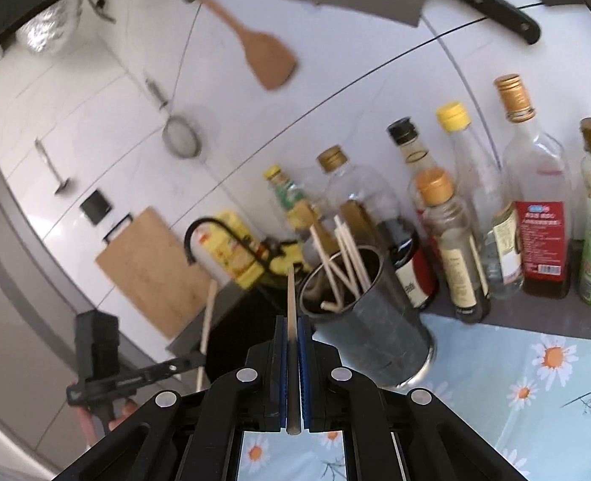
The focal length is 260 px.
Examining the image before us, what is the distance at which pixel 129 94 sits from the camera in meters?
0.69

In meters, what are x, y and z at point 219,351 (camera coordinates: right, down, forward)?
(-0.244, 0.355, 0.762)

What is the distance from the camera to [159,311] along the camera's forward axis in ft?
2.40

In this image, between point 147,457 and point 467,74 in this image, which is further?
point 467,74

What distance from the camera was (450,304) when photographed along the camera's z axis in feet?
1.05

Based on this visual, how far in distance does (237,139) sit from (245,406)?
0.61 meters

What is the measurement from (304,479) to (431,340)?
0.24 meters

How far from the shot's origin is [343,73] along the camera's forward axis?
29.0 cm

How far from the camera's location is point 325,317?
22.7 centimetres

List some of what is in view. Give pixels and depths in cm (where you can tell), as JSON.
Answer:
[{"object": "holder", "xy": [376, 329], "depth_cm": 22.6}, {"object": "wooden spatula", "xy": [262, 53], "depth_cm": 33.0}, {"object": "cutting board", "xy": [151, 269], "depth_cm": 72.6}, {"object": "daisy-print mat", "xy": [520, 371]}, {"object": "strainer", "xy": [179, 138], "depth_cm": 68.2}]

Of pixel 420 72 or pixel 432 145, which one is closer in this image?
pixel 420 72

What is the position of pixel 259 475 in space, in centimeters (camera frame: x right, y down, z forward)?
(-4.8, 33.2, 25.6)

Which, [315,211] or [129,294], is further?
[129,294]

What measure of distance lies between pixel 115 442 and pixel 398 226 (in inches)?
13.18

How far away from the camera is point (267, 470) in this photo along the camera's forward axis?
0.847 ft

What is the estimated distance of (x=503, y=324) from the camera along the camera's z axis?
0.769ft

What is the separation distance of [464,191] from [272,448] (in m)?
0.41

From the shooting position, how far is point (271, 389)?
0.07 metres
